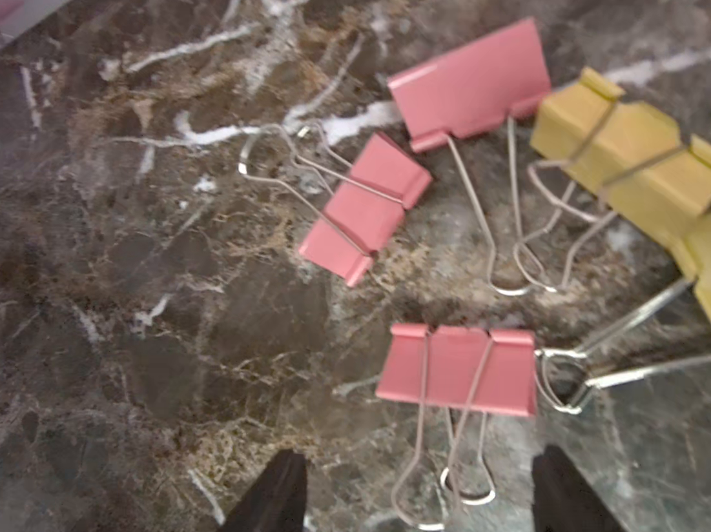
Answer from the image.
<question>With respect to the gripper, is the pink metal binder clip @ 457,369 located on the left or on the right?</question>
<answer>Right</answer>
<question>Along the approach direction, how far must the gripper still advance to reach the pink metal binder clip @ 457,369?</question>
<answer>About 4.7 centimetres</answer>
